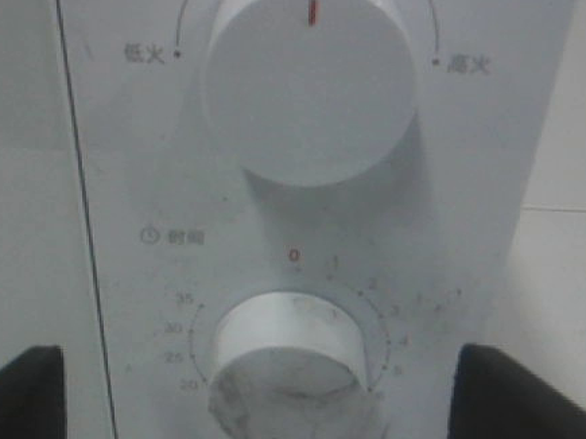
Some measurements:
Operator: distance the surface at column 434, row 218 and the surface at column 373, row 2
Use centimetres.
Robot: 5.4 cm
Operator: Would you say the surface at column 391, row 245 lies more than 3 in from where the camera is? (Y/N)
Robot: Y
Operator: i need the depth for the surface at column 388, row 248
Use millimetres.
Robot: 149 mm
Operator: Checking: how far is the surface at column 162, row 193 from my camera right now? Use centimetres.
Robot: 14.2 cm
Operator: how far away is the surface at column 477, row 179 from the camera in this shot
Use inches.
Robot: 5.5 in
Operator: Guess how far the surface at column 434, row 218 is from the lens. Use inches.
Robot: 5.7 in
